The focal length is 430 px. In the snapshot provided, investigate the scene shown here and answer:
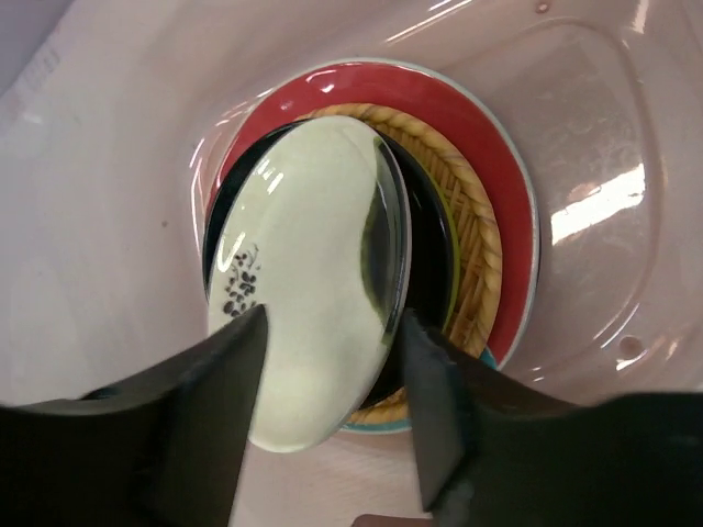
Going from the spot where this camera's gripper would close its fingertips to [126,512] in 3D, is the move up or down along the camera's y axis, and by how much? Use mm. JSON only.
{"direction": "down", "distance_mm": 19}

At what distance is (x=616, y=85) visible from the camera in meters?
0.212

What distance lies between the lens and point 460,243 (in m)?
0.203

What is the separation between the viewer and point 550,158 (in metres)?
0.228

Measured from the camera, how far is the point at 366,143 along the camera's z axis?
18.7cm

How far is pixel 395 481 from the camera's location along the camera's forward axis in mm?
281

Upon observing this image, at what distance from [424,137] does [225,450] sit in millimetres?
166

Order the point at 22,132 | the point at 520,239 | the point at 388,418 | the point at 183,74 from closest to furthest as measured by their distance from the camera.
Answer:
1. the point at 520,239
2. the point at 388,418
3. the point at 183,74
4. the point at 22,132

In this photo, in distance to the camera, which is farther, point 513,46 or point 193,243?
point 193,243

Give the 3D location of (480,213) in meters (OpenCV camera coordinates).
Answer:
(0.060, -0.026, 0.199)

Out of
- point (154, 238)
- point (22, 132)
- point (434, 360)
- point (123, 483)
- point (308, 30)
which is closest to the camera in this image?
point (123, 483)

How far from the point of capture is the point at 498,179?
0.665ft

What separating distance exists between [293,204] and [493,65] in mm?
139

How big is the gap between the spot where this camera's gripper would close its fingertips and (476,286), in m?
0.084

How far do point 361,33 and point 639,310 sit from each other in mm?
229

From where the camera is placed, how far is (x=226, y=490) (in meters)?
0.104

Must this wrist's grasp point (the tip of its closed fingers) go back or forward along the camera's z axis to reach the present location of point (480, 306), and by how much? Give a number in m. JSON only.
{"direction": "forward", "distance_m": 0.049}

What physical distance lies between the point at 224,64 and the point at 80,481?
34.0cm

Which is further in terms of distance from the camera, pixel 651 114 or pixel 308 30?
pixel 308 30

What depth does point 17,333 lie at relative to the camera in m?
0.498

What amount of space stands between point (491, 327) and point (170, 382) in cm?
15.7

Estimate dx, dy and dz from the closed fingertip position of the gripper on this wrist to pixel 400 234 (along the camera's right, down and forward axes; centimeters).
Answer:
(2.6, -3.1, 2.6)

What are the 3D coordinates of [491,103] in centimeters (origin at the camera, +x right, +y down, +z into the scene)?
(7.9, -9.4, 24.0)

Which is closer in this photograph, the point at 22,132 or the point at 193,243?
the point at 193,243

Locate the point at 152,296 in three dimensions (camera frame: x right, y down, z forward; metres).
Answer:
(-0.179, 0.024, 0.384)

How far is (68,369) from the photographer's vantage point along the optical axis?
45.2cm
